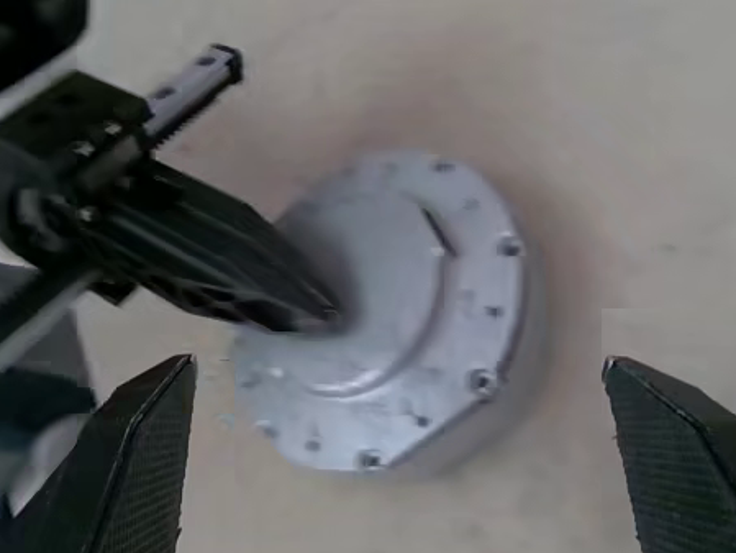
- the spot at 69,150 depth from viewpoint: 14.8 cm
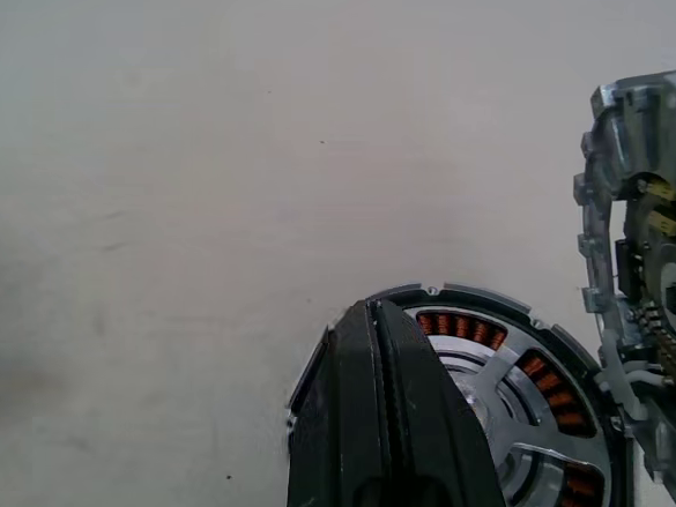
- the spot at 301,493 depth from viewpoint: 6.0 cm
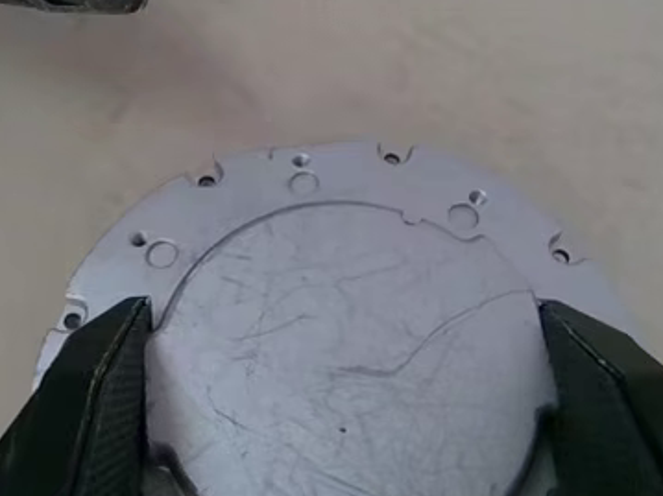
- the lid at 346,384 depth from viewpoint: 9.7 cm
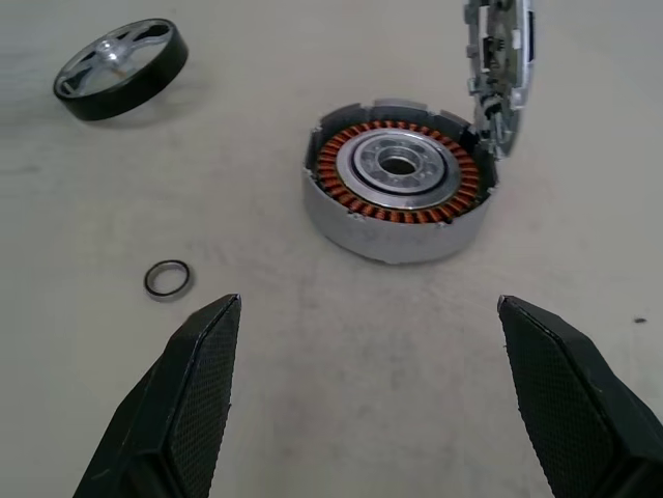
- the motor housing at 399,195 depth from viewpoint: 17.0 cm
